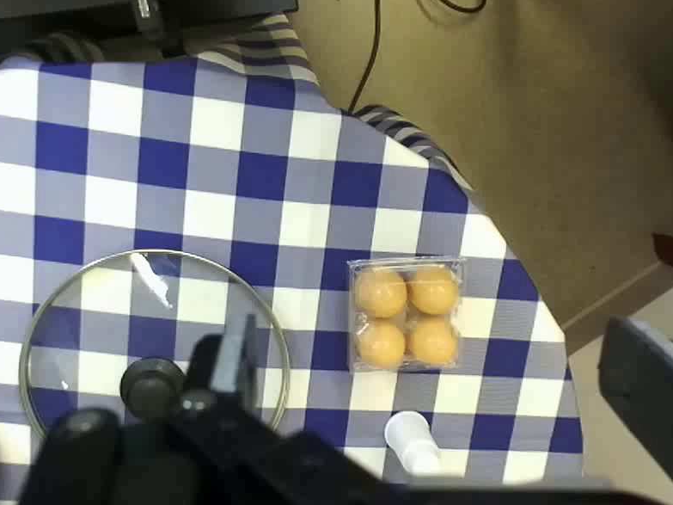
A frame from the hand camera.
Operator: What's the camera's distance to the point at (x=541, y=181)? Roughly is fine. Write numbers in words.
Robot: One thousand four hundred nineteen millimetres
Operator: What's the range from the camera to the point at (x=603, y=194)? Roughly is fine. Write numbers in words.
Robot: One thousand four hundred forty-six millimetres
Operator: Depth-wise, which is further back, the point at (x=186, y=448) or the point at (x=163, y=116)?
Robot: The point at (x=163, y=116)
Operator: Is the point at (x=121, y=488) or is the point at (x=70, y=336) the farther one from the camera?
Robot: The point at (x=70, y=336)
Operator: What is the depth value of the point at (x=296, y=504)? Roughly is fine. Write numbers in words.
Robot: Eighty-four millimetres
